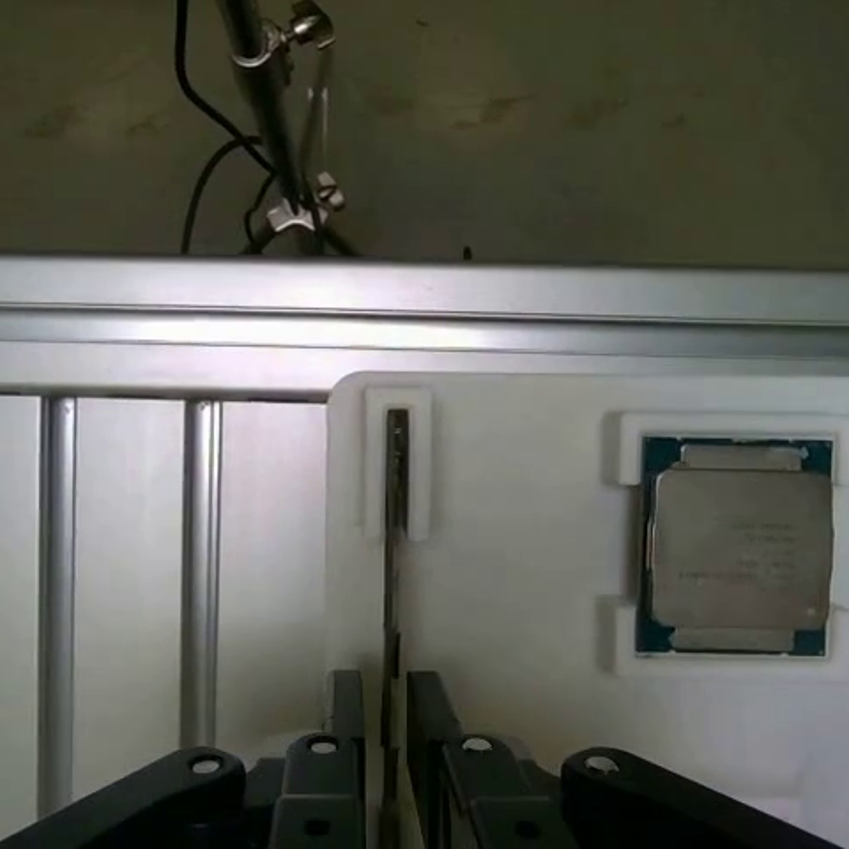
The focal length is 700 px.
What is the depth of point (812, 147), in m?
1.030
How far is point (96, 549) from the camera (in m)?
0.187
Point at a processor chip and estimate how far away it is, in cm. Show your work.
Position in the image: (734, 579)
Edge pixels: (733, 652), (738, 443)
Size in the image = sqrt((738 - 733)**2 + (652 - 443)**2) = 209 px
Actual size ~ 5.0 cm
Distance = focal length * actual size / size in the image = 700 * 5.0 / 209 = 16.7 cm
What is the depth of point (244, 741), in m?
0.186
